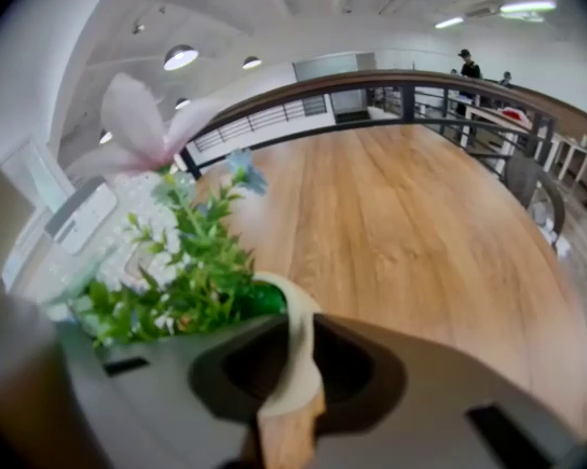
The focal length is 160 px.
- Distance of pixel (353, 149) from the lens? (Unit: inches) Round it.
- roughly 17 in
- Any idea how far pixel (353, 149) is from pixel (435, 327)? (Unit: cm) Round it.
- roughly 48 cm
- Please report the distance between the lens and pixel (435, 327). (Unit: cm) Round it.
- roughly 12 cm
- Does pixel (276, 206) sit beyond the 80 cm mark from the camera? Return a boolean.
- false
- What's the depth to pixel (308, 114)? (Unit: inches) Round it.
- roughly 202 in
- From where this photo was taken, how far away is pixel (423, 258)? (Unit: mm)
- roughly 173 mm
